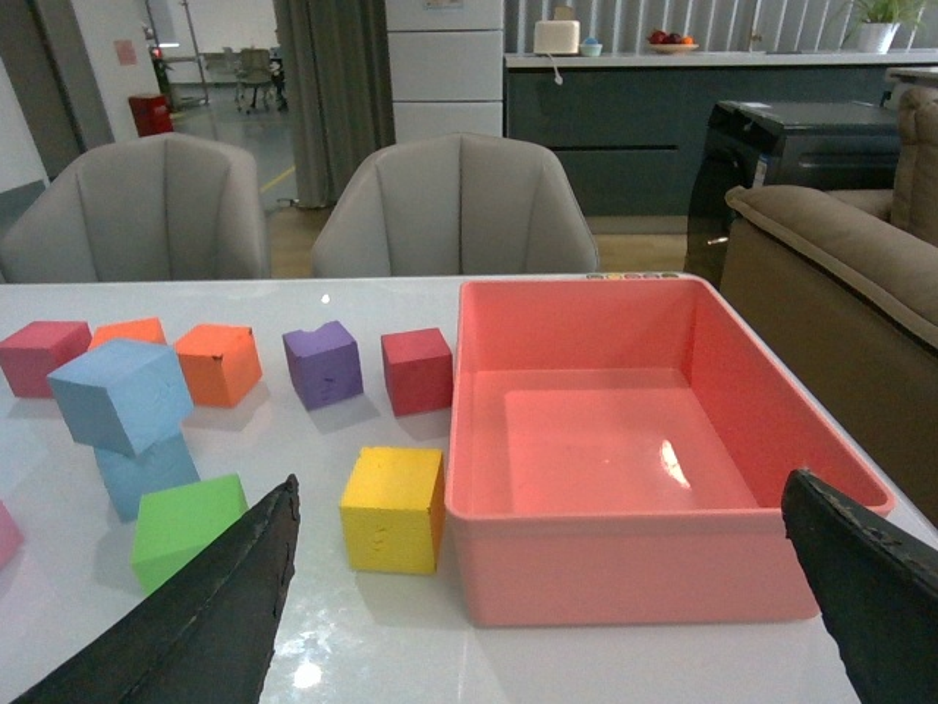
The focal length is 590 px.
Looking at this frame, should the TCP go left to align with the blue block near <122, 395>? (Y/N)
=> Y
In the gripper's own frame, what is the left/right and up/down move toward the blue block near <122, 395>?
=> Go 24.9 centimeters to the left and 15.3 centimeters down.
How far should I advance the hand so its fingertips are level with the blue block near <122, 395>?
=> Something like 25.7 centimeters.
